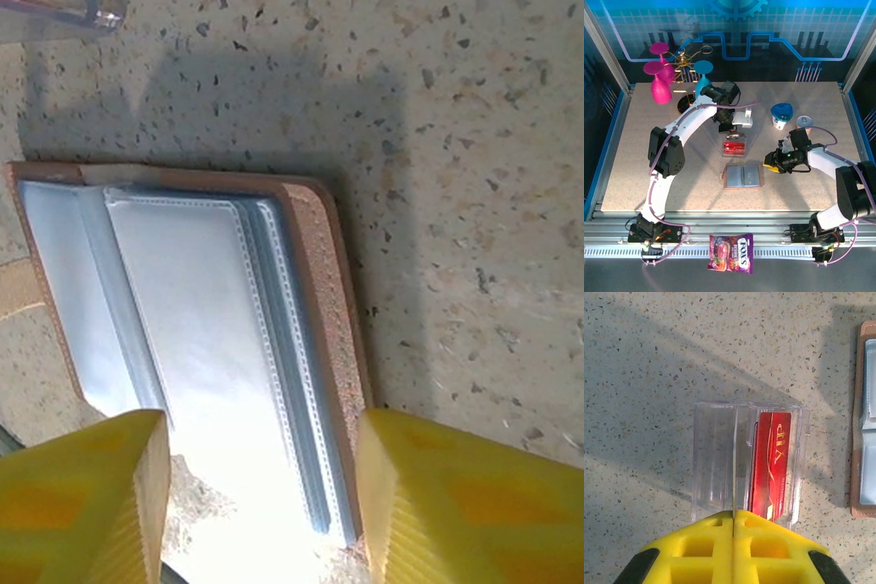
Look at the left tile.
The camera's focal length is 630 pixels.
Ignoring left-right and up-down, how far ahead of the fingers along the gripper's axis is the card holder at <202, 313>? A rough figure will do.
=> 0.07 m
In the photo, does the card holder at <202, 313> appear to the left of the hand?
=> yes
